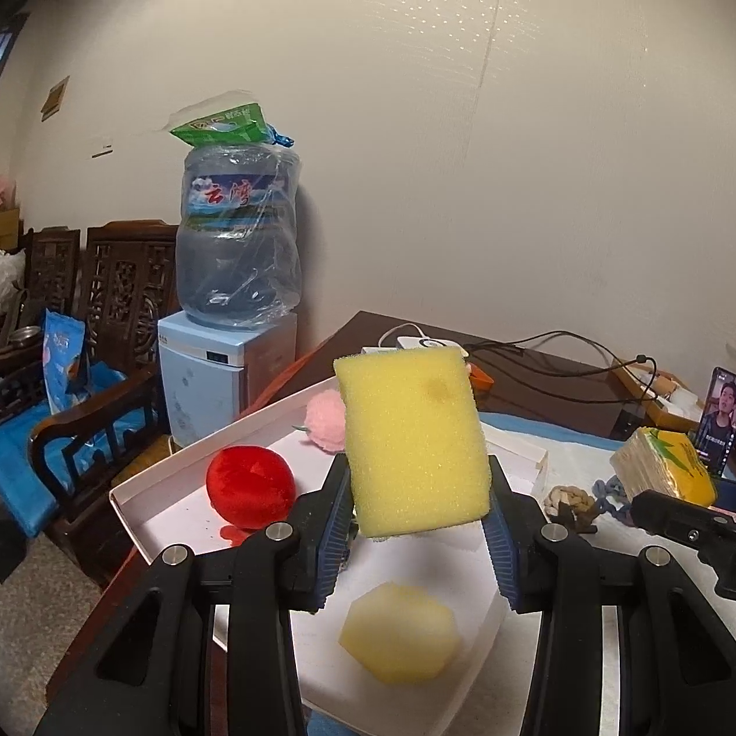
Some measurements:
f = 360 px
### A gripper starting at the camera moves straight at a fixed speed. Which of the yellow sponge or the pink puff takes less time to reach?
The yellow sponge

### Ignoring the half of the frame that the red plush round cushion at [249, 481] is in, which half remains to look at, left or right?
Right

### If a curtain were drawn across the photo starting from the right edge, would the white tray at [161, 507] be hidden before the centre is?
No

### If a fog effect that thickens with distance were added to this image, which of the pink puff or the yellow sponge would look more washed out?
The pink puff

